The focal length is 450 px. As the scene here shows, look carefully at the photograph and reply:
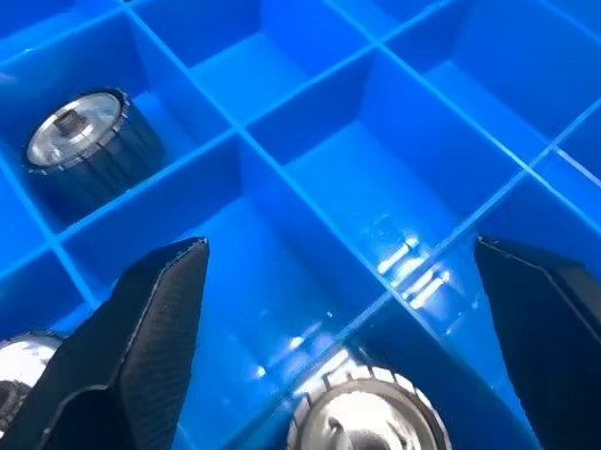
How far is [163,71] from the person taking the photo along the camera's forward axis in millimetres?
138

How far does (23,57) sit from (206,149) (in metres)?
0.062

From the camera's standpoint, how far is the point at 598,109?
0.436ft

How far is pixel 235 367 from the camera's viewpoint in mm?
122

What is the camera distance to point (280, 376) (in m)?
0.122

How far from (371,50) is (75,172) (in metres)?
0.092

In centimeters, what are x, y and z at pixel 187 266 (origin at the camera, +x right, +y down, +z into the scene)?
(-2.2, 0.8, 8.8)

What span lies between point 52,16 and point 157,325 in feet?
0.529

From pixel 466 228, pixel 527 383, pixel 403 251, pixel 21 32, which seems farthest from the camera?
pixel 21 32

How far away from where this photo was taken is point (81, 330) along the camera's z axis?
6.6cm

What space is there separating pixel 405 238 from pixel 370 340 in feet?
0.125

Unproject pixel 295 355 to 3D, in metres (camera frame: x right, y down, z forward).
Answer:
(-0.001, 0.036, 0.125)

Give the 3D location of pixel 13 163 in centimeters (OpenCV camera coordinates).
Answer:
(-7.6, -1.6, 11.5)

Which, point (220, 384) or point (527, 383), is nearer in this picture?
point (527, 383)

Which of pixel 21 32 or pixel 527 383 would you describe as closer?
pixel 527 383

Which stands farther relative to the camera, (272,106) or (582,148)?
(582,148)

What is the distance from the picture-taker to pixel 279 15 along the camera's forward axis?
16.2 cm

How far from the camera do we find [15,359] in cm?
9.8

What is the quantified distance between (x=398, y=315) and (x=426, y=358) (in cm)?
1.2

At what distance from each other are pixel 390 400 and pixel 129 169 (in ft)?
0.305

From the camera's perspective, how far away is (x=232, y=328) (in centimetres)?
12.5

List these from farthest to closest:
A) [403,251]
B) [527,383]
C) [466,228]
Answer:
1. [403,251]
2. [466,228]
3. [527,383]

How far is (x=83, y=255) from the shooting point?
11.0cm
